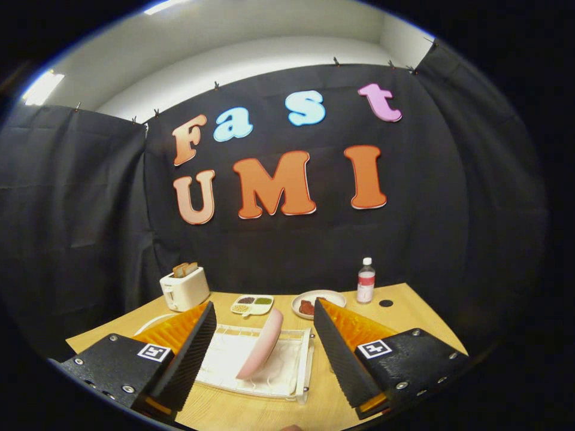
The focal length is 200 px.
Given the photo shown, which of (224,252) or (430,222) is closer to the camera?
(430,222)

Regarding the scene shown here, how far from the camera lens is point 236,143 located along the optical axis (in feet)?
2.915

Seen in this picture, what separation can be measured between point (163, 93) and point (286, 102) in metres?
1.277

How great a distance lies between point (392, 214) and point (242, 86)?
111.2cm

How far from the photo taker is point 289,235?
82.6 cm

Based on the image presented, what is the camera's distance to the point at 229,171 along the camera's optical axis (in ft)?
2.931

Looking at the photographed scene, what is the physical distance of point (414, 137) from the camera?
28.02 inches

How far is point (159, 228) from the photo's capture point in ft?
3.269

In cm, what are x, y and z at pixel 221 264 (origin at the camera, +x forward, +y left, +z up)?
(89.7, 32.1, -27.6)

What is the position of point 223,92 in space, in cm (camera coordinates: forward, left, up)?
(92.6, 35.8, 87.4)

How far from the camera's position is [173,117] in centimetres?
99.6

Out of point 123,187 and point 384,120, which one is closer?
point 384,120

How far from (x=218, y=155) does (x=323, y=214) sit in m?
0.610

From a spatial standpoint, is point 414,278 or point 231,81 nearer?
point 414,278

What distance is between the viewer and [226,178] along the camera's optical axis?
895 millimetres

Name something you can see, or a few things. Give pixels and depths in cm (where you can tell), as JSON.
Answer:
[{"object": "clear bottle", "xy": [365, 281]}, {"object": "white dish rack", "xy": [293, 383]}, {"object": "white toaster", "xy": [184, 288], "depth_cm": 58.0}, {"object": "small divided dish", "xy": [252, 305], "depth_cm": 65.6}, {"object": "pink plate", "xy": [262, 345]}]

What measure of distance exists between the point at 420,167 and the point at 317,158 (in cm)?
48.7

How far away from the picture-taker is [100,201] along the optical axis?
2.289 ft
